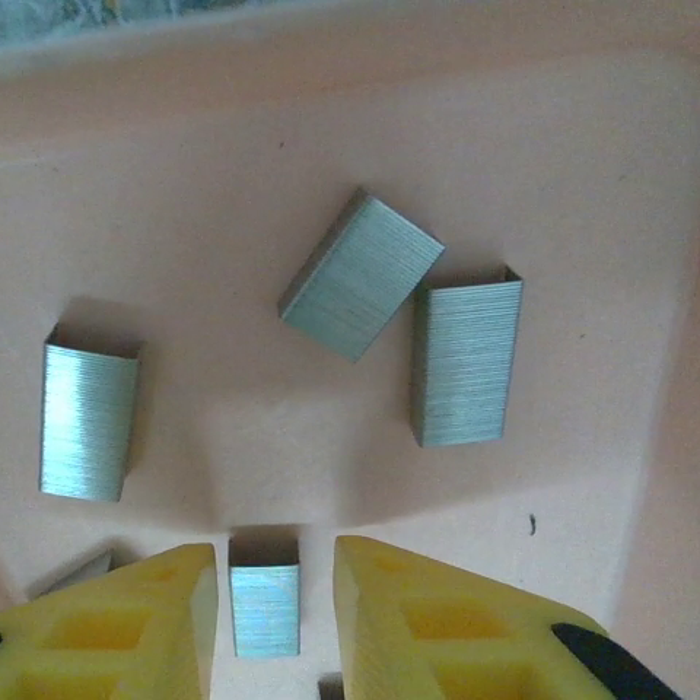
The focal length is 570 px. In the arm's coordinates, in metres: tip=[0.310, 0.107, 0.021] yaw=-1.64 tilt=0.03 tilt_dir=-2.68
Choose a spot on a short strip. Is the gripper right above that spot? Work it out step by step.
Short strip: at (263, 611)
Going straight down, the gripper lands at: (275, 534)
Gap right in the image: about -0.003 m
Gap up in the image: about -0.015 m
Image right, in the arm's axes = (cos(yaw), sin(yaw)) = (cos(-1.64), sin(-1.64)) = (-0.069, -0.998)
Image up, in the arm's axes = (-sin(yaw), cos(yaw)) = (0.998, -0.069)
Move = gap right * image right + gap up * image up = -0.003 * (-0.069, -0.998) + (-0.015) * (0.998, -0.069) = (-0.015, 0.004) m
New position = tip + move = (0.310, 0.107) + (-0.015, 0.004) = (0.295, 0.111) m
Length of the move = sqrt((-0.015)^2 + 0.004^2) = 0.016 m
Lined up (within 0.02 m)? 0.016 < 0.02, so yes
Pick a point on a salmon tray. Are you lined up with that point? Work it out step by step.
Salmon tray: at (241, 130)
Going straight down, the gripper lands at: (275, 534)
Gap right in the image: about -0.004 m
Gap up in the image: about 0.067 m
Image right, in the arm's axes = (cos(yaw), sin(yaw)) = (cos(-1.64), sin(-1.64)) = (-0.069, -0.998)
Image up, in the arm's axes = (-sin(yaw), cos(yaw)) = (0.998, -0.069)
Move = gap right * image right + gap up * image up = -0.004 * (-0.069, -0.998) + 0.067 * (0.998, -0.069) = (0.067, -0.001) m
New position = tip + move = (0.310, 0.107) + (0.067, -0.001) = (0.377, 0.106) m
Length of the move = sqrt(0.067^2 + (-0.001)^2) = 0.067 m
Lined up (within 0.02 m)? 0.067 >= 0.02, so no
